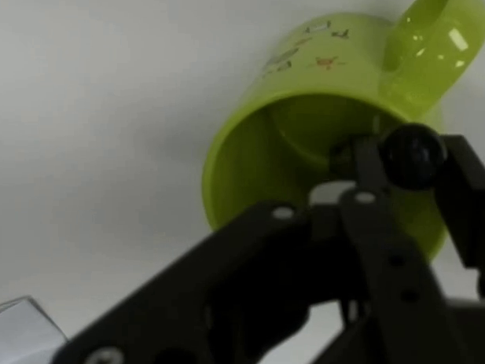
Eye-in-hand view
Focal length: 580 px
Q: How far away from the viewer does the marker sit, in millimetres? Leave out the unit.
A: 159
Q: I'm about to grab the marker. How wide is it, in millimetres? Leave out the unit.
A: 17
